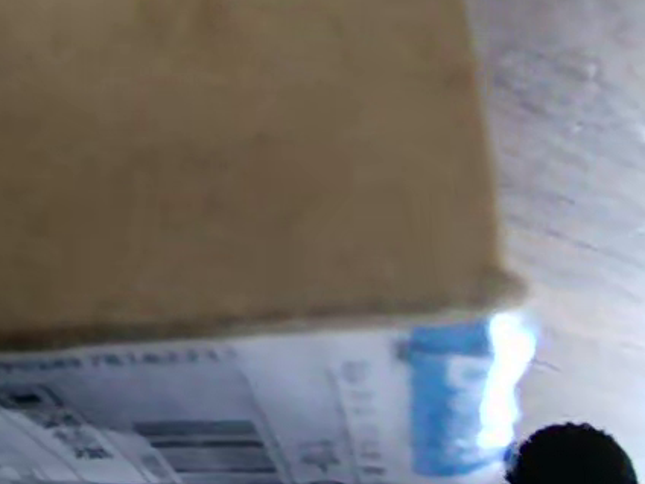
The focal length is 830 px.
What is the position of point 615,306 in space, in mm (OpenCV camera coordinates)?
(49, 12, 168)

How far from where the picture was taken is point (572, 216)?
0.460ft

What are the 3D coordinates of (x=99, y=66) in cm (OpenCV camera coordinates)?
(-1.8, -1.4, 6.6)

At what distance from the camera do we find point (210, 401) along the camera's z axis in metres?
0.07

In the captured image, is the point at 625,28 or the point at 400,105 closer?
the point at 400,105

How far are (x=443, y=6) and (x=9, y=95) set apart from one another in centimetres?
3.4

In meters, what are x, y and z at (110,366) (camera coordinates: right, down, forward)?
(-0.016, 0.009, 0.062)

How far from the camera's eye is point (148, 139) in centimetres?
6.3

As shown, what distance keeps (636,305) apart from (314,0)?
0.12 meters

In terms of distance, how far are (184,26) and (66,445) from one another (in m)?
0.04

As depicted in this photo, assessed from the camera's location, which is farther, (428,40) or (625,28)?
(625,28)

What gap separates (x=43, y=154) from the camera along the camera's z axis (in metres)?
0.06

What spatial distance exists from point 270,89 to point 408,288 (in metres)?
0.02

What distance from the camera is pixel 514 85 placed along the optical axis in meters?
0.11

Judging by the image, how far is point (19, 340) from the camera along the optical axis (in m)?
0.06

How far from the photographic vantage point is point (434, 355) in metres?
0.06

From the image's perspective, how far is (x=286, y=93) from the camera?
2.48 inches

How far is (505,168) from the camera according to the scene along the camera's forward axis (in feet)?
0.42
